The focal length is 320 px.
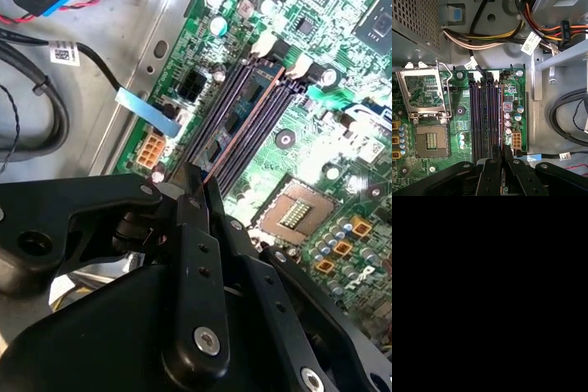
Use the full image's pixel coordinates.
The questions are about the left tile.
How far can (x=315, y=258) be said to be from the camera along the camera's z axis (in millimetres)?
226

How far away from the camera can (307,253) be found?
0.764 feet

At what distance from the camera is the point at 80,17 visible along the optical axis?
161mm

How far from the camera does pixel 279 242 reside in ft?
0.735

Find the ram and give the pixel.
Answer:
(246, 118)

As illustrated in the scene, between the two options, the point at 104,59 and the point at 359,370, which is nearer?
the point at 359,370

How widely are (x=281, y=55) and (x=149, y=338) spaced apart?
0.136 meters

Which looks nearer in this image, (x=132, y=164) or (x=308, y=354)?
(x=308, y=354)

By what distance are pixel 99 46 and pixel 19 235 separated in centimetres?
13.5

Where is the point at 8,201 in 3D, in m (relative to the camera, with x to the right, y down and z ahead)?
(-0.044, 0.001, 0.073)

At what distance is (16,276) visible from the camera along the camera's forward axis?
0.205 feet

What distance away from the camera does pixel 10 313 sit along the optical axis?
2.44 inches

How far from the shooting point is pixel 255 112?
17.0cm

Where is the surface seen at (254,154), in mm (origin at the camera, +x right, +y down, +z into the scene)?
(33, -24, 186)

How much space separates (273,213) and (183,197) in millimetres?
104

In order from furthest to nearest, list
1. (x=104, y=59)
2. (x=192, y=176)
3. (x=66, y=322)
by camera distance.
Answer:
(x=104, y=59), (x=192, y=176), (x=66, y=322)

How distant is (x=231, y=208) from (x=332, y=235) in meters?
0.074

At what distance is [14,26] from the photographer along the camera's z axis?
15.4cm
